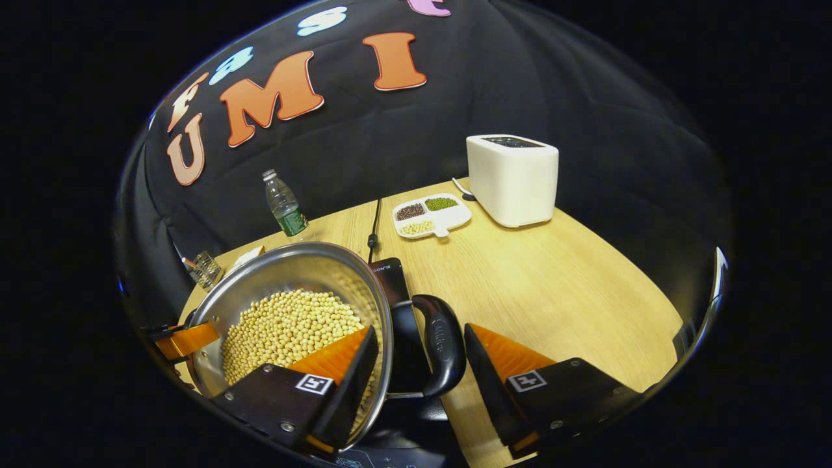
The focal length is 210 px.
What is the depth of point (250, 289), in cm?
23.0
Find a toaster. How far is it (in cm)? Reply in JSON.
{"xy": [512, 161], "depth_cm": 26.3}
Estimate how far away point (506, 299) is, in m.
0.236
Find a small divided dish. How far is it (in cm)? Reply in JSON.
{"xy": [452, 216], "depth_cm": 41.1}
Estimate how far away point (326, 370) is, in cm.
8.0
